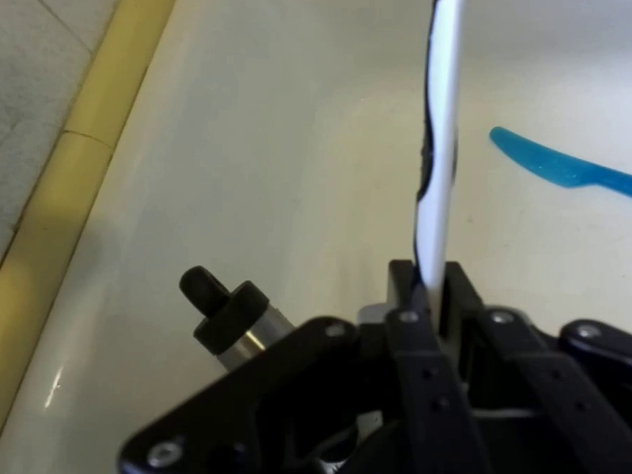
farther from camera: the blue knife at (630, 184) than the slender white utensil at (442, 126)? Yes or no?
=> Yes
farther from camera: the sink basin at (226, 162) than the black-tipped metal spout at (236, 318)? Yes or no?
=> Yes
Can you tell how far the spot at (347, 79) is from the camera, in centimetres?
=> I'd estimate 43.1 centimetres.
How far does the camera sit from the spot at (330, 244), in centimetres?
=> Around 39.8 centimetres.
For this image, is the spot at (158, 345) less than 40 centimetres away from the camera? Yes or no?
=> Yes
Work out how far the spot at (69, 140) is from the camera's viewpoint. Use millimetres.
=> Roughly 277 millimetres.
